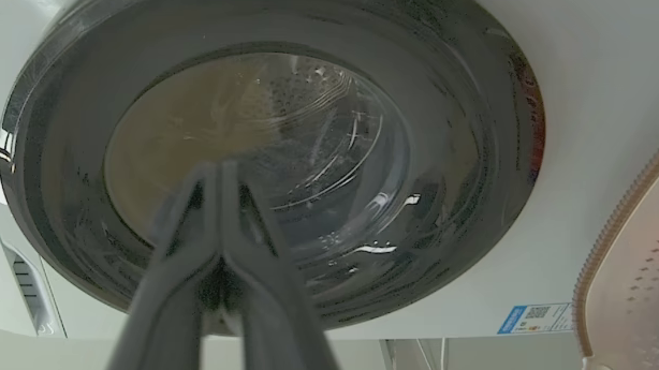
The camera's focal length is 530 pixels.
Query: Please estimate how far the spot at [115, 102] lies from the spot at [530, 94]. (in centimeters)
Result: 33.6 cm
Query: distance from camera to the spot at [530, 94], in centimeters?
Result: 45.6 cm
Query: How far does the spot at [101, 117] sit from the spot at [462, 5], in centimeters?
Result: 29.4 cm
